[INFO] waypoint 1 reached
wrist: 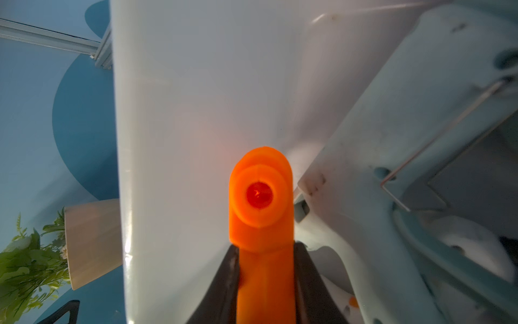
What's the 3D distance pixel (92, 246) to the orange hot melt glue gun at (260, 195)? 583 millimeters
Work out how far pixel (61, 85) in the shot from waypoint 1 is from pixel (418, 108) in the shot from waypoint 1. 792 millimeters
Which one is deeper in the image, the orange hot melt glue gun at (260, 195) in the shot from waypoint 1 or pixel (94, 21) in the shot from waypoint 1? pixel (94, 21) in the shot from waypoint 1
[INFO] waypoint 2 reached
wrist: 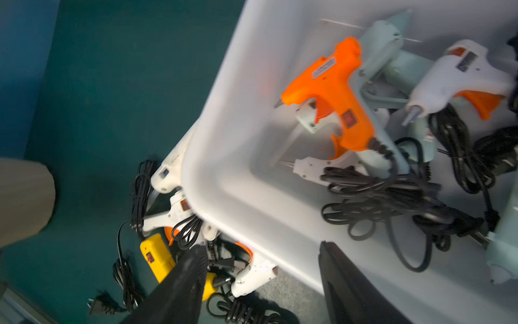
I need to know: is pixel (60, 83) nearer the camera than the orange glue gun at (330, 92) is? no
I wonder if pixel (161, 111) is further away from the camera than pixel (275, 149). yes
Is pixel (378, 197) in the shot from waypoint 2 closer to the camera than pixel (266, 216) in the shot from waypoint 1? no
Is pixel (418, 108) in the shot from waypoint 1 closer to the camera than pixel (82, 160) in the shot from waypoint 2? yes
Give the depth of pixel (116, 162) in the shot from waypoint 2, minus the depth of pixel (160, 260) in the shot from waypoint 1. 228 millimeters
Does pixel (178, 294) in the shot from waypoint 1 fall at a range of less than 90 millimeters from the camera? no
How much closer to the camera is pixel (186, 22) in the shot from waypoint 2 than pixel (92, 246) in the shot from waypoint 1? 96 millimeters
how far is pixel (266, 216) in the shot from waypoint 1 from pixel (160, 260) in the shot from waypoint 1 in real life 117 millimeters
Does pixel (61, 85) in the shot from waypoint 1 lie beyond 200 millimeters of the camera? yes
